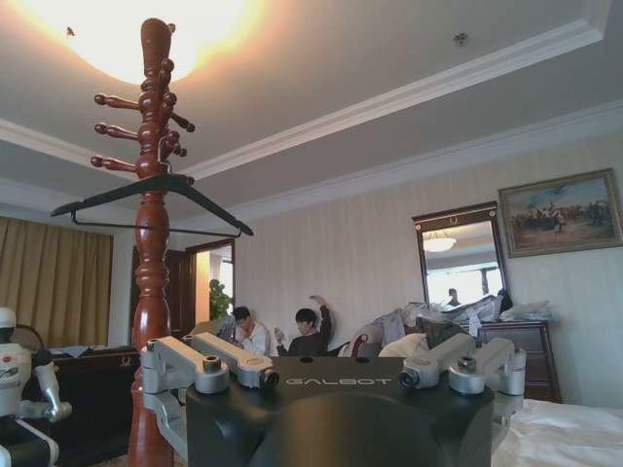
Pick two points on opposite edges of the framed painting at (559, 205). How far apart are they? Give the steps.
Real span ~ 59.9 cm
Opposite edges: (556, 179), (567, 251)
Apparent span = sqrt((567 - 556)**2 + (251 - 179)**2) = 73 px
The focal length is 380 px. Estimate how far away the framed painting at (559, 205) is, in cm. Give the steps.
Depth = focal length * real span / apparent span = 380 * 59.9 / 73 = 311.8 cm
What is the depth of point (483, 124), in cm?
317.9
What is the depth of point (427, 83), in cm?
277.1
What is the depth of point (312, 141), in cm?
337.2
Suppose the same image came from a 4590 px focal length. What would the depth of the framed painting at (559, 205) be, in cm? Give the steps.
Depth = focal length * real span / apparent span = 4590 * 59.9 / 73 = 3766.3 cm
